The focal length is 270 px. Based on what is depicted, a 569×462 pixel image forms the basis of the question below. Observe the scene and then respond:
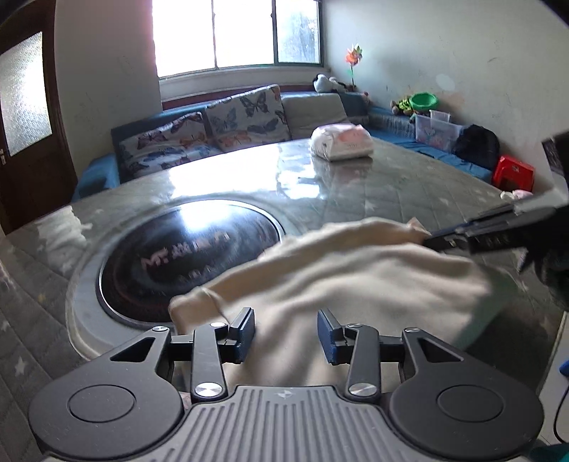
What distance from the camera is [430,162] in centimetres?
54.1

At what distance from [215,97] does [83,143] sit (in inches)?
46.43

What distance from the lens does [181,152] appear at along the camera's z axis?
152.5 cm

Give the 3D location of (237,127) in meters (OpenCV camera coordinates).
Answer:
(-0.356, -0.891, 1.752)

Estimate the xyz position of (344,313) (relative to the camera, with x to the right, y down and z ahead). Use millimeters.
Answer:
(39, 43, 172)

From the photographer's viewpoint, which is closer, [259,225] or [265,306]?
[265,306]

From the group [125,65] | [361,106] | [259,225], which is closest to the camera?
[259,225]

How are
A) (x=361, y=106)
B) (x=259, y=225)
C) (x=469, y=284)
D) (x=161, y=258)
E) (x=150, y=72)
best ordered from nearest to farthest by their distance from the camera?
(x=469, y=284)
(x=161, y=258)
(x=259, y=225)
(x=150, y=72)
(x=361, y=106)

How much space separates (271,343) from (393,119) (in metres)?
2.493

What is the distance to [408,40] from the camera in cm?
168.5

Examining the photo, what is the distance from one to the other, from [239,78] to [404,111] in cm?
165.8

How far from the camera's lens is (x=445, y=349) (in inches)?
2.94

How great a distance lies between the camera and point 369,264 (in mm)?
221

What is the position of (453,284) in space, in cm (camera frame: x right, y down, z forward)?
(14.0, 2.8, 18.9)

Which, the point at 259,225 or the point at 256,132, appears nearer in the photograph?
the point at 259,225

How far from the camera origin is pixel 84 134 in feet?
4.426

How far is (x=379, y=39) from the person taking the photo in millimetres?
1925

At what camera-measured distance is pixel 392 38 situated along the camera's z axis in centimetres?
180.5

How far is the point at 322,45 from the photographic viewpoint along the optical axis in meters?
2.576

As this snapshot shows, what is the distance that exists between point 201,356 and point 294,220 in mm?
273

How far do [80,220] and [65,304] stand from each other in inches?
9.54

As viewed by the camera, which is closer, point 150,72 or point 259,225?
point 259,225

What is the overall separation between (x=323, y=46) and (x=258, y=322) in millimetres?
3602
